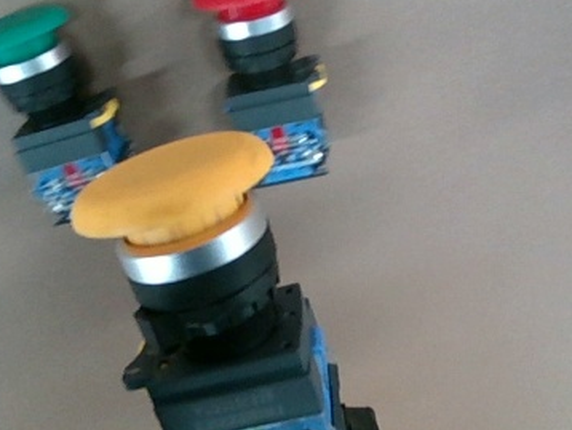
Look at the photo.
What is the distance between the yellow button at [189, 250] and pixel [561, 63], measured point to point? Report lengths in inches. Reply in plain English.
Answer: The straight-line distance between the yellow button at [189, 250] and pixel [561, 63] is 8.1 inches.
Please determine whether the yellow button at [189, 250] is closer to the camera than pixel [190, 115]. (yes/no)
Answer: Yes.
Depth estimate for pixel [454, 309], please. Report lengths in inches. Reply in plain English.
Answer: From the viewpoint of this photo, pixel [454, 309] is 12.3 inches away.
Depth reading at pixel [429, 71]? Report lengths in inches. Reply in plain English.
Answer: Looking through the camera, pixel [429, 71] is about 10.0 inches away.
Say the depth of pixel [561, 63]. Report lengths in inches. Reply in plain English.
Answer: From the lens, pixel [561, 63] is about 10.0 inches away.
